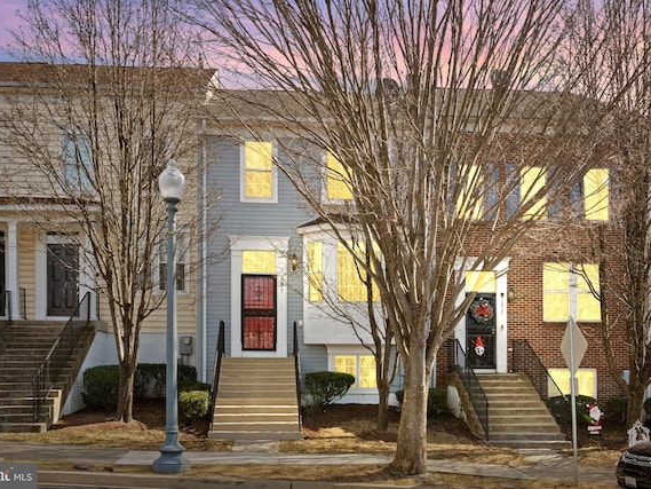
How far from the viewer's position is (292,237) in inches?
860

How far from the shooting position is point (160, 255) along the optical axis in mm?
19758

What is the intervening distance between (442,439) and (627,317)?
4699 mm

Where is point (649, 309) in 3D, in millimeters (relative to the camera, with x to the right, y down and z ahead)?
(7000, 1410, 18093)

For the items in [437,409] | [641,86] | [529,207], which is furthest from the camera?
[437,409]

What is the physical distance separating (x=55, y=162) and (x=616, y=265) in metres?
13.8

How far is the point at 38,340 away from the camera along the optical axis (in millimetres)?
20501

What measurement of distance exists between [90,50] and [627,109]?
1091 cm

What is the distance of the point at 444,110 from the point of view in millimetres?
13137

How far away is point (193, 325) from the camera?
73.4ft

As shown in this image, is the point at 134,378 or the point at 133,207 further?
the point at 134,378

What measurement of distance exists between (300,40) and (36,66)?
8866 mm

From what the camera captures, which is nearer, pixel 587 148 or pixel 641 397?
pixel 587 148

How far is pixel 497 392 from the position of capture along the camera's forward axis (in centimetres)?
2023

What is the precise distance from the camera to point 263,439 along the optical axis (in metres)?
17.1

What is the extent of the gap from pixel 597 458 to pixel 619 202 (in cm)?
519

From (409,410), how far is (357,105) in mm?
4668

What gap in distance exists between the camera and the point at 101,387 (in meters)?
19.2

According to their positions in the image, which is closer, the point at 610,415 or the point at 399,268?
the point at 399,268

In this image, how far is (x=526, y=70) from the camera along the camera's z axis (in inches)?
483

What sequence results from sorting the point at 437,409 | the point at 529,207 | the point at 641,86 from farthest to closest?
the point at 437,409 > the point at 641,86 > the point at 529,207

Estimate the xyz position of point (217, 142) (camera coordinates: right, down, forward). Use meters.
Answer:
(-2.66, -2.52, 20.67)

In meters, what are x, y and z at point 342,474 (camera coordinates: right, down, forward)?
(0.26, 3.54, 12.88)
